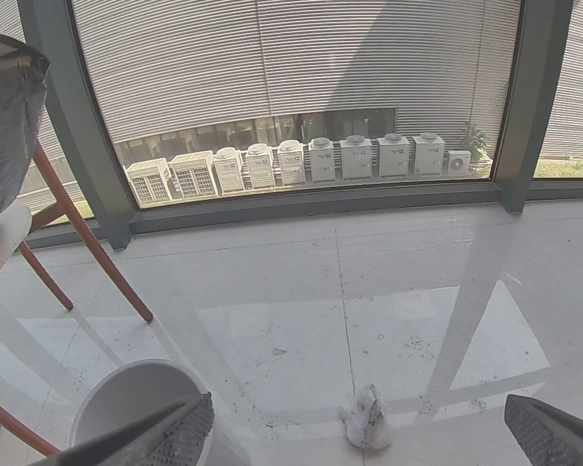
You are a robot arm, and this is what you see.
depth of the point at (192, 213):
1109 mm.
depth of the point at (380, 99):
902 mm.
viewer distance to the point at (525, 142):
767 mm.
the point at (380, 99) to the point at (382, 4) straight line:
285 mm.
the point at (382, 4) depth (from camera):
737 mm.
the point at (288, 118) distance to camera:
965 mm.
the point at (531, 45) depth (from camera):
650 mm.
